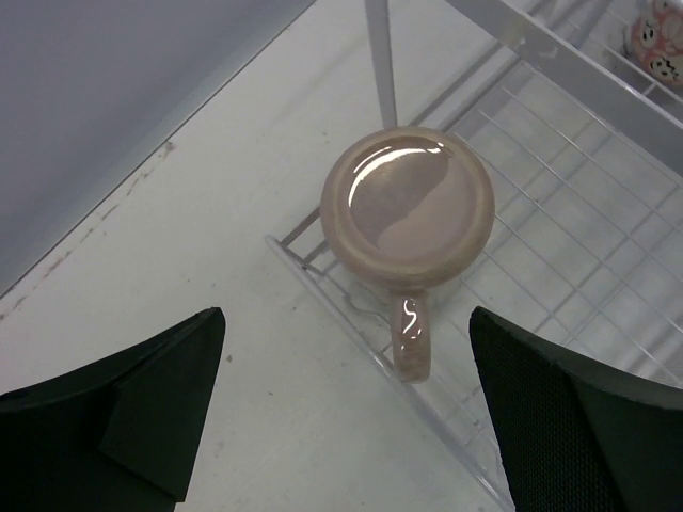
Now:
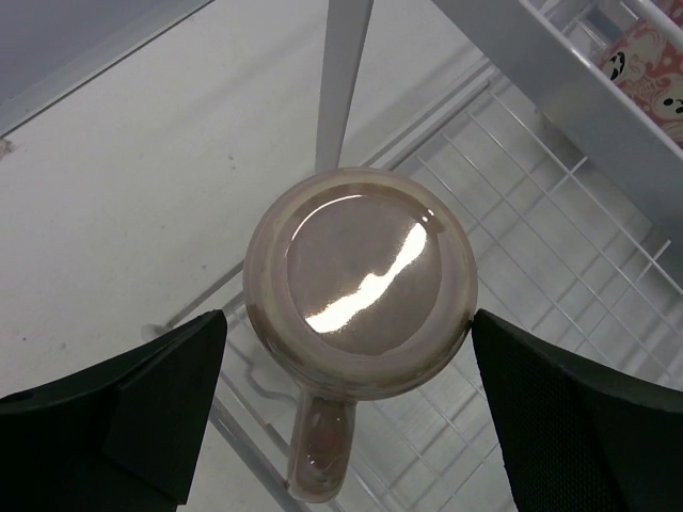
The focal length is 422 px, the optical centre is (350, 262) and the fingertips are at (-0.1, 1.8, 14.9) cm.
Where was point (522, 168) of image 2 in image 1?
[588, 112]
